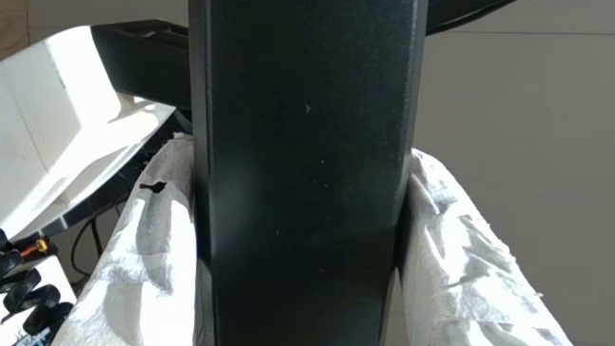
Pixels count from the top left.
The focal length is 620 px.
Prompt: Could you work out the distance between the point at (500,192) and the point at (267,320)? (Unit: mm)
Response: Roughly 965 mm

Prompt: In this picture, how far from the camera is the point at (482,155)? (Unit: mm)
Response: Roughly 1053 mm

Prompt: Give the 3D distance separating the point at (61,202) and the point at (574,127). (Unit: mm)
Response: Roughly 801 mm

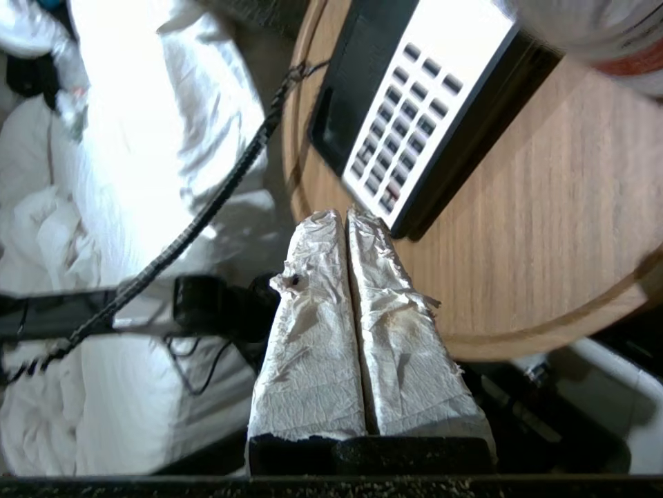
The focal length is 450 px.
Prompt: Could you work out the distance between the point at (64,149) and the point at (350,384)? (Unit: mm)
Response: Roughly 1698 mm

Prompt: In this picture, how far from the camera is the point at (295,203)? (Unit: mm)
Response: Roughly 524 mm

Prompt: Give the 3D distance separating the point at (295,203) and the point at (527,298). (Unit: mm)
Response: Roughly 287 mm

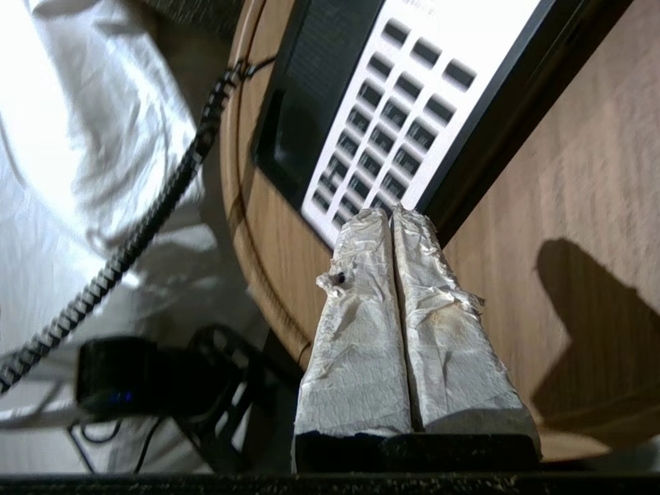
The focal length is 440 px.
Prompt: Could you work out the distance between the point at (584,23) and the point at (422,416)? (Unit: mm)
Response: Roughly 194 mm

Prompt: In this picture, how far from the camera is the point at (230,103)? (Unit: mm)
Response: Roughly 402 mm

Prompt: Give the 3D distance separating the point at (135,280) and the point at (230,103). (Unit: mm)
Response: Roughly 305 mm

